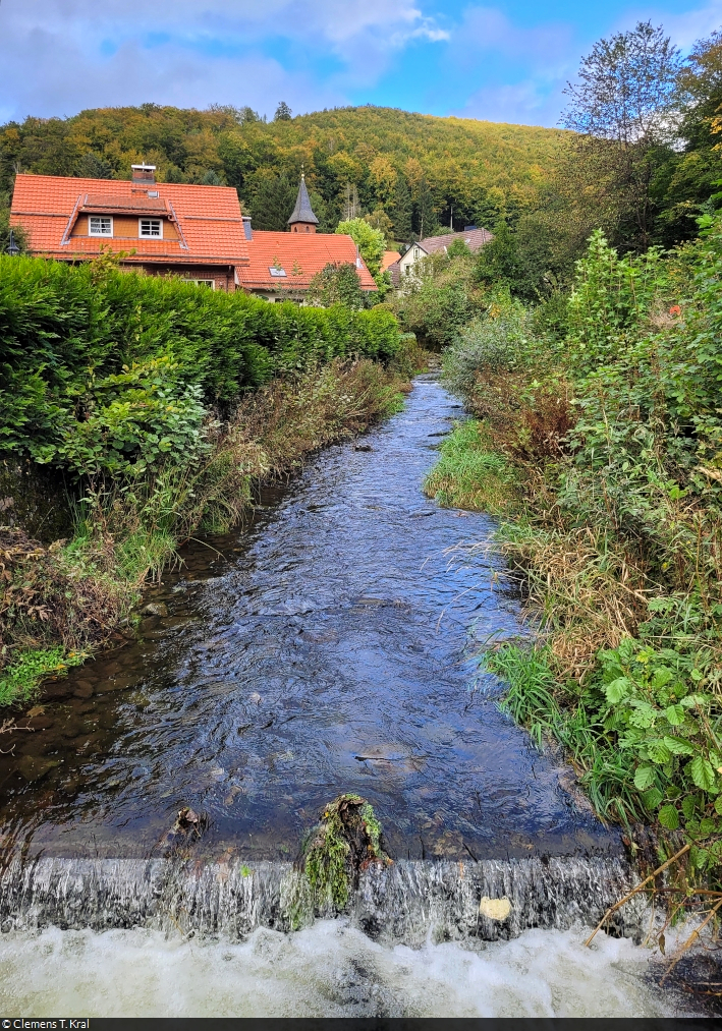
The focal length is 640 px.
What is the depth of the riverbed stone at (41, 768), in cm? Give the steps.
Opposite edges: (20, 759), (58, 764)
Physical size ≈ 23.9 cm
Size in the image = √((58 − 20)² + (764 − 759)²) = 38 px
Distance from the camera = focal length × physical size / size in the image = 640 × 23.9 / 38 = 402.5 cm
